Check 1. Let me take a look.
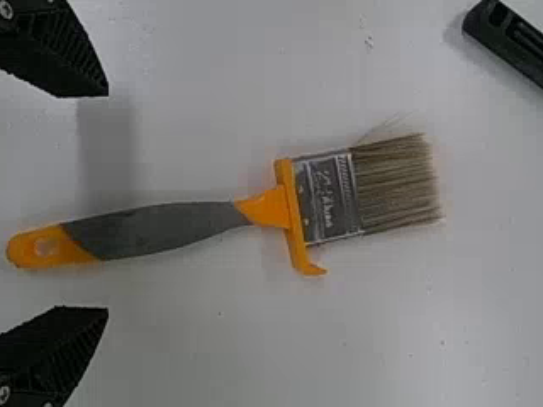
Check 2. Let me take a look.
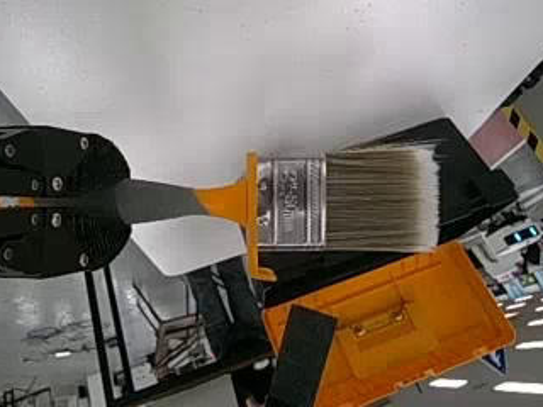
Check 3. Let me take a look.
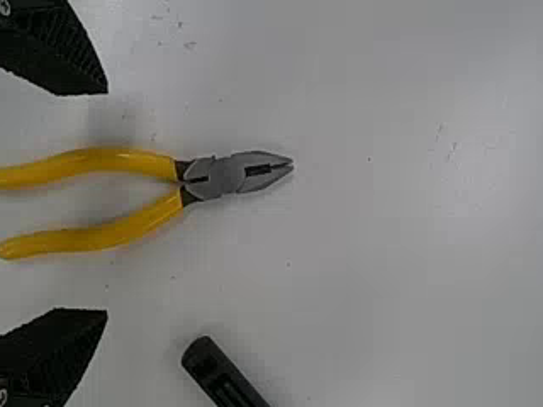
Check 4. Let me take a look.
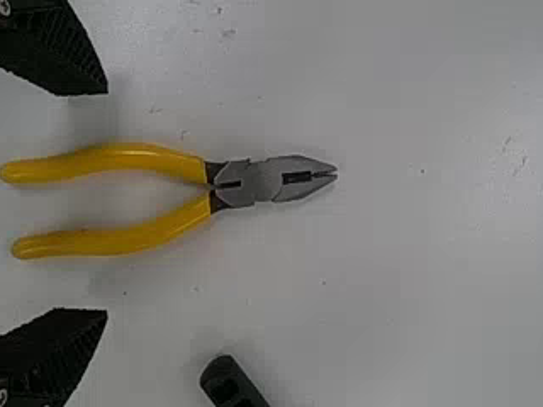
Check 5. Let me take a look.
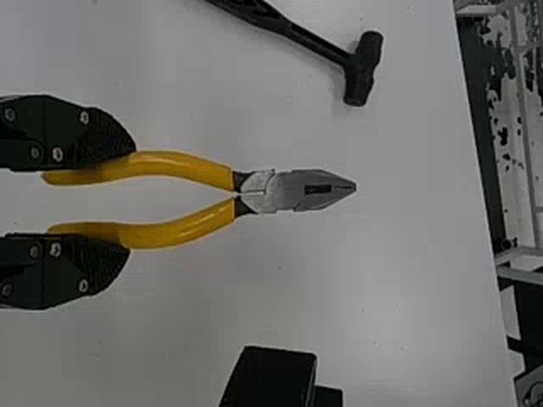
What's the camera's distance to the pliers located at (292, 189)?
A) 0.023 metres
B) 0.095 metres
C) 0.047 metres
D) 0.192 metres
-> D
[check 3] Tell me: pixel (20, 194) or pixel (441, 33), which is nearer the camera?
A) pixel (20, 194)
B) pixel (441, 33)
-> A
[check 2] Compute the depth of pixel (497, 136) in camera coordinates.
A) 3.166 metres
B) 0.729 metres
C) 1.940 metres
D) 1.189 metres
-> A
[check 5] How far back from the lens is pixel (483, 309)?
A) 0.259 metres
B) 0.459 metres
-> B
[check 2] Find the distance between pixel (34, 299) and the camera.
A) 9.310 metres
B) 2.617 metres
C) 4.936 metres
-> B
